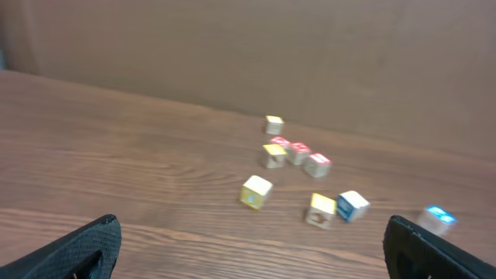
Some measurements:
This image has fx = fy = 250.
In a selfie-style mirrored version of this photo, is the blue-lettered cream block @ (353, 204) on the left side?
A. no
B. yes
B
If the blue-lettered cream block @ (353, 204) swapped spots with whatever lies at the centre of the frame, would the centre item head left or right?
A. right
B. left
A
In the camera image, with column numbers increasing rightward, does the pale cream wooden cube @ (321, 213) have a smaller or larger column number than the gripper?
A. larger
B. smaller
A
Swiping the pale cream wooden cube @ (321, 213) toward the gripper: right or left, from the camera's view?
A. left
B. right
A
